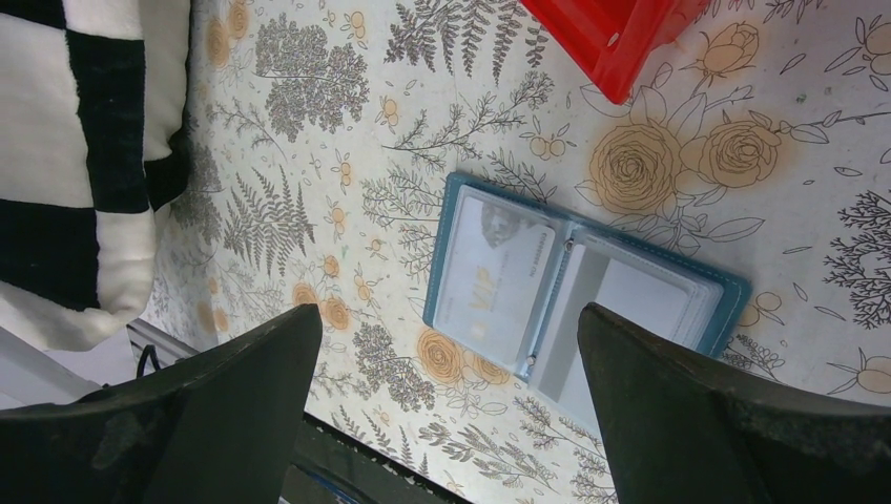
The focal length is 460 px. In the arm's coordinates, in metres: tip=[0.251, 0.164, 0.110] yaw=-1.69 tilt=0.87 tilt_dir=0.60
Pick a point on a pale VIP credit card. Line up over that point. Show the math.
Pale VIP credit card: at (489, 278)
Where the gripper would land: (567, 255)
Gap right in the picture ≈ -0.045 m
Gap up in the picture ≈ -0.019 m
Picture right, in the arm's axes = (cos(yaw), sin(yaw)) = (cos(-1.69), sin(-1.69)) = (-0.119, -0.993)
Picture up, in the arm's axes = (-sin(yaw), cos(yaw)) = (0.993, -0.119)
Move = gap right × picture right + gap up × picture up = -0.045 × (-0.119, -0.993) + (-0.019) × (0.993, -0.119) = (-0.014, 0.047) m
Goal = tip + move = (0.251, 0.164) + (-0.014, 0.047) = (0.237, 0.211) m
Distance to move = √((-0.014)² + 0.047²) = 0.049 m
Lined up to begin with (within 0.02 m)? 0.049 ≥ 0.02, so no
